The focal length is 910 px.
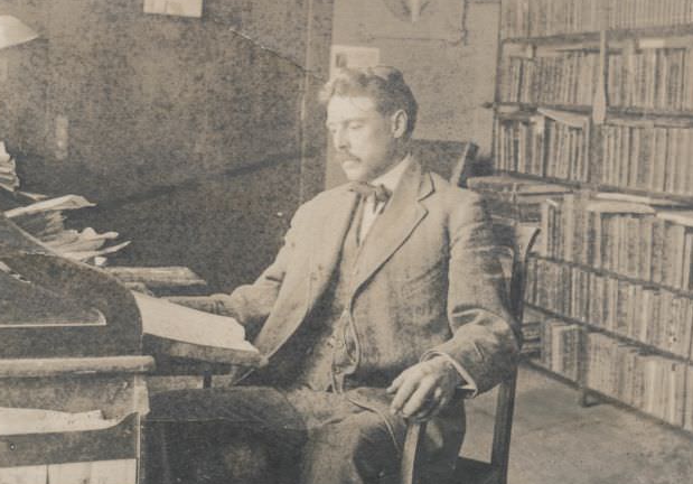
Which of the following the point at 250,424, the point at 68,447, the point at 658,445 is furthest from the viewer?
the point at 658,445

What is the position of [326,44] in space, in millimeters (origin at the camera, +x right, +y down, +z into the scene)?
(-40, -391, 1794)

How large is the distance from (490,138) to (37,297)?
1.21 m

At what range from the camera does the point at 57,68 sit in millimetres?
1641

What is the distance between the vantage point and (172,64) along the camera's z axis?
5.72 feet

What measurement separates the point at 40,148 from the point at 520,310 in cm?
97

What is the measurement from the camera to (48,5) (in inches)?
62.8

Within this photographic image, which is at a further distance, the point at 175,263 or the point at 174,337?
the point at 175,263

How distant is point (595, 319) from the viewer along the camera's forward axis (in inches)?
134

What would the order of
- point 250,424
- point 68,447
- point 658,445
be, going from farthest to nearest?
point 658,445 → point 250,424 → point 68,447

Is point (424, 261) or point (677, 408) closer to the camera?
point (424, 261)

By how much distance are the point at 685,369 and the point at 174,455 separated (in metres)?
1.97

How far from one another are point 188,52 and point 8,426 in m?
0.80

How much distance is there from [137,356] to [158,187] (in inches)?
21.0

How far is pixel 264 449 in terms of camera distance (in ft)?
5.63

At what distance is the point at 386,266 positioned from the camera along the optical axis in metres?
1.73

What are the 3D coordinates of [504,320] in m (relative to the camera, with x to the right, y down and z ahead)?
(0.29, 0.15, 1.70)

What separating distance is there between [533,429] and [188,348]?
182 cm

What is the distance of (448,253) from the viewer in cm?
172

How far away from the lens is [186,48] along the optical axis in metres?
1.74

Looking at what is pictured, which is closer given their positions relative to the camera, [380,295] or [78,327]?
[78,327]

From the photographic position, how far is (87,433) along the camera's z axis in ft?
4.25

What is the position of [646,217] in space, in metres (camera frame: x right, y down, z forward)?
(1.05, -0.08, 3.20)
